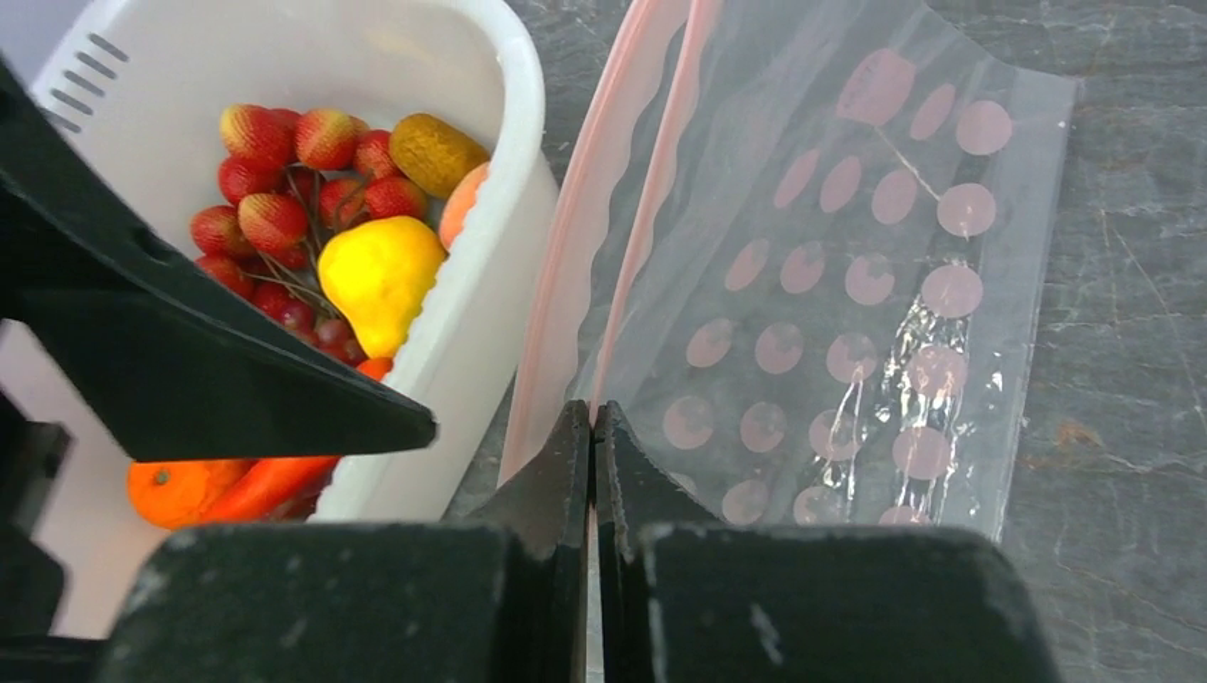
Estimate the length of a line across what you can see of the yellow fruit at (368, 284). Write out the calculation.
Real size ≈ 7.0 cm
Endpoints: (350, 323), (403, 216)
Apparent size = √((403 - 350)² + (323 - 216)²) = 119 px
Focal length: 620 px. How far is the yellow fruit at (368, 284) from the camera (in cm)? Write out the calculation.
Depth = focal length · real size / apparent size = 620 · 7.0 / 119 = 36.5 cm
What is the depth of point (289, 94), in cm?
40.3
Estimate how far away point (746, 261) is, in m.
0.357
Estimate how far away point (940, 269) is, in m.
0.331
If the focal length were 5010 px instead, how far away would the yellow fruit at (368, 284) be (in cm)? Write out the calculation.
Depth = focal length · real size / apparent size = 5010 · 7.0 / 119 = 294.7 cm
